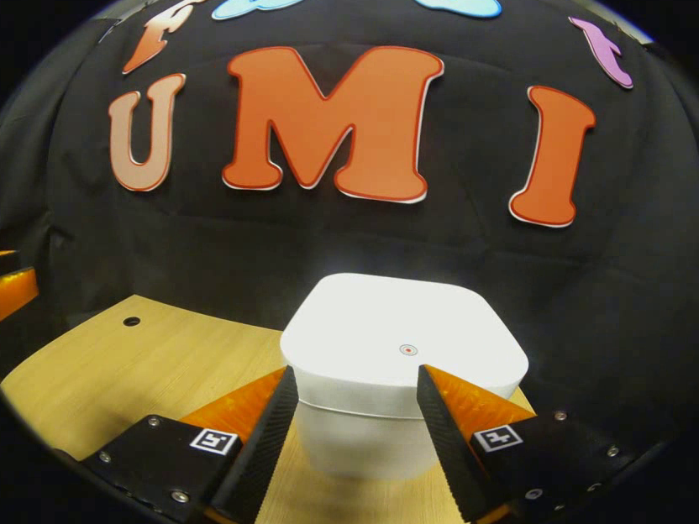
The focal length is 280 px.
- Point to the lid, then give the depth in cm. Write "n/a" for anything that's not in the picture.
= (402, 343), 20.5 centimeters
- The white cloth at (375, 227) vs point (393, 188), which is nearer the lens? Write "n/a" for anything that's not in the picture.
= n/a
